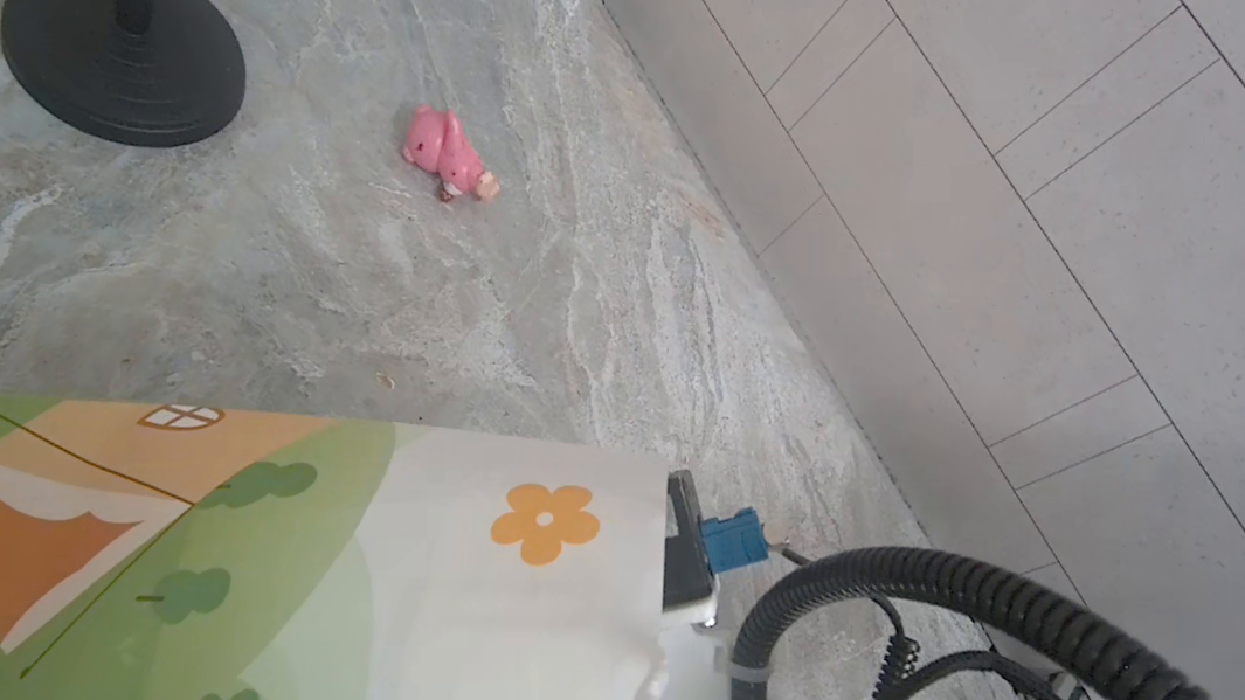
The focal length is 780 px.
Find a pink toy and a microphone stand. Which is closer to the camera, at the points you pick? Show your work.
Pink toy: at (436, 150), depth ≈ 49.7 cm
Microphone stand: at (125, 53), depth ≈ 42.3 cm
Compare the depths: 42.3 < 49.7
Closer to the camera: microphone stand
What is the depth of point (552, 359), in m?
0.500
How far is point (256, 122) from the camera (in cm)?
46.3
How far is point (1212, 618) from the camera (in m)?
0.538
